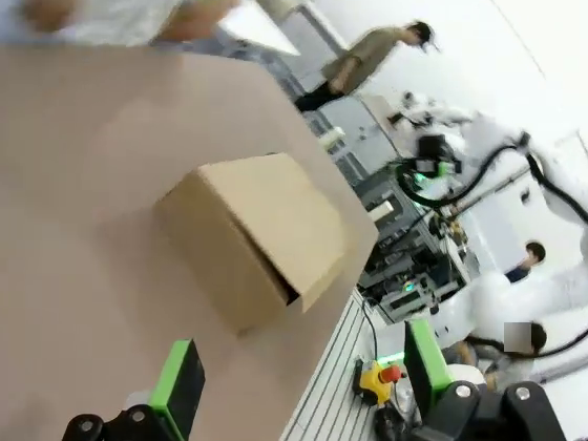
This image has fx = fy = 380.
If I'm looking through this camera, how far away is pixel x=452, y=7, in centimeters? 343.8 centimeters
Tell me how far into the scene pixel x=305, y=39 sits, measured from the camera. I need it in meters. 4.018 meters
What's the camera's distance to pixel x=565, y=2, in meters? 2.914 meters
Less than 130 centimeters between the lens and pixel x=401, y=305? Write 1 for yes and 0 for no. 0
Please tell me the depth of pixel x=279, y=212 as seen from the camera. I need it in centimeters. 48.0 centimeters
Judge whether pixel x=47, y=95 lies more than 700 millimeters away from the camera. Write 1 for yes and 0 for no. 0
